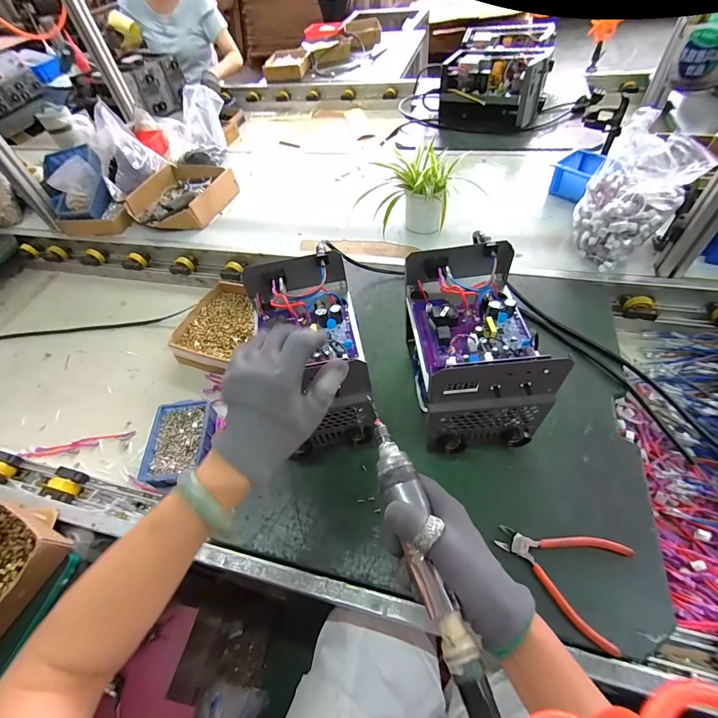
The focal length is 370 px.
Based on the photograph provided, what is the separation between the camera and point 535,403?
0.435 meters

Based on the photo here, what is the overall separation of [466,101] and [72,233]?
1.223 m

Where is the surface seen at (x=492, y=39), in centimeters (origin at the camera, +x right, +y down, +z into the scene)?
(43.6, -104.7, 119.7)

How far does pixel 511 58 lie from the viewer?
1060mm

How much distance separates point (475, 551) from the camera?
32.2cm

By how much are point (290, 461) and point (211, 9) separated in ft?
6.818

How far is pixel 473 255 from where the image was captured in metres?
0.511

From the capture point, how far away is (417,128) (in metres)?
1.170

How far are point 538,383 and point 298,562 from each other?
374mm

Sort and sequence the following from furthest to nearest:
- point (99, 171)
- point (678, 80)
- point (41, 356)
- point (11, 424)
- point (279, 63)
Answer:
point (279, 63)
point (99, 171)
point (41, 356)
point (11, 424)
point (678, 80)

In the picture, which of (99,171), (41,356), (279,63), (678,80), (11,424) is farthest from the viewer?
(279,63)

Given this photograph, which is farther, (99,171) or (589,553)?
(99,171)

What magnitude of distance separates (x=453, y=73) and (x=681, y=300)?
0.900m

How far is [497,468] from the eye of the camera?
0.509 meters

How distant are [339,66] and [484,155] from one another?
1049mm

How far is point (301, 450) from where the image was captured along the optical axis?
52.5 cm

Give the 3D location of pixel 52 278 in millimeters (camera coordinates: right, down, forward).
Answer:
(-855, -224, 1019)

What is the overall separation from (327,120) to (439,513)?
1656mm

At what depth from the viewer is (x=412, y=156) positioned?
2.706 feet

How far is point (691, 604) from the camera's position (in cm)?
44.7

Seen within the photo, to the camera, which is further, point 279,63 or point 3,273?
point 279,63

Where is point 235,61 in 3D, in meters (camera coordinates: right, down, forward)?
(-0.593, -1.433, 1.760)

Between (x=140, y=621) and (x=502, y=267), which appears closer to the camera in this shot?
(x=140, y=621)
